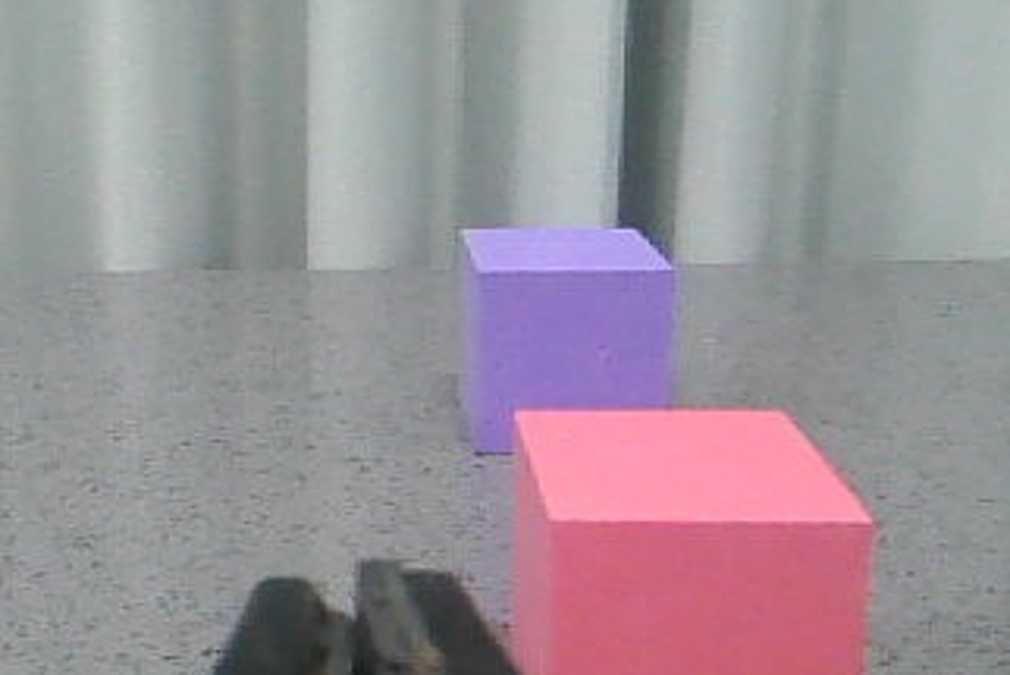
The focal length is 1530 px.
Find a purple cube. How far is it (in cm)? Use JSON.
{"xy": [566, 337], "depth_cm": 48.0}
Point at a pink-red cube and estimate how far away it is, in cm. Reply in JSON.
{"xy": [691, 607], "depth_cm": 29.2}
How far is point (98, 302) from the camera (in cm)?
66.8
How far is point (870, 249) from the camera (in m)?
0.759
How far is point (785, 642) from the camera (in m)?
0.294
